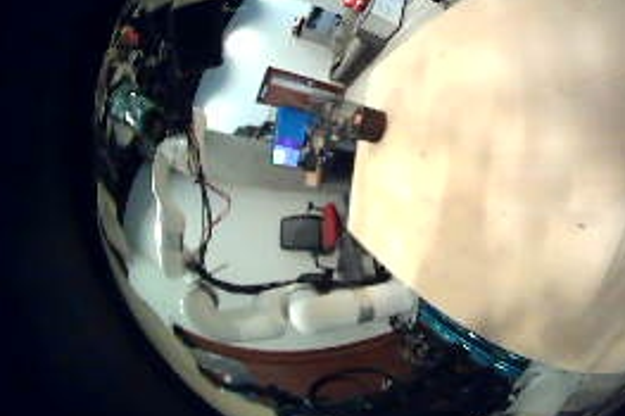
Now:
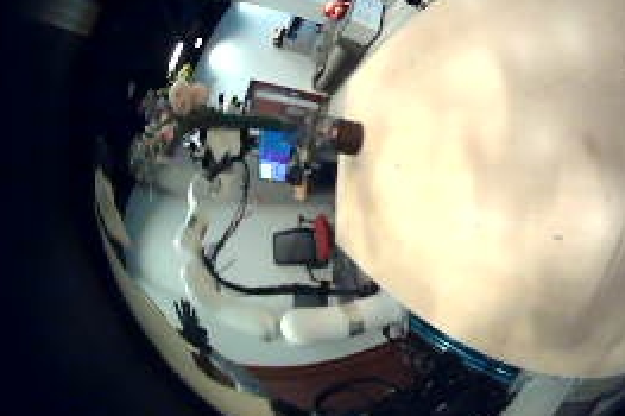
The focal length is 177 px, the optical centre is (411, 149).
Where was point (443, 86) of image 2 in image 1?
[468, 82]
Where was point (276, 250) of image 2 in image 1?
[283, 235]
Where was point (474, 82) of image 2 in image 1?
[499, 79]
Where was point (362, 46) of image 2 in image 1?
[381, 39]
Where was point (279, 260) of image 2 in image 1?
[285, 244]
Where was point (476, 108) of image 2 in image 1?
[500, 104]
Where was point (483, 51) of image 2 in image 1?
[509, 51]
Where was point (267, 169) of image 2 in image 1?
[280, 155]
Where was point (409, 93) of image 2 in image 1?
[434, 87]
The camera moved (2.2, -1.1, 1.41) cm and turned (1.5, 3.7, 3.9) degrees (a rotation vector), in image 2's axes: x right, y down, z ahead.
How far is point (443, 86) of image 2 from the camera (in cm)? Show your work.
In image 1: (468, 82)
Lens distortion: small
With the camera's turn undone = (468, 82) rotated by (-1.5, -3.7, -3.9) degrees = (451, 85)
Parallax in x = 451 - 443 = 8 px, too small to triangulate
Estimated depth ≈ 32.8 cm
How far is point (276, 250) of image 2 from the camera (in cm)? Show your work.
In image 1: (283, 235)
Lens distortion: too large to triangulate
Estimated depth ≈ 155.9 cm
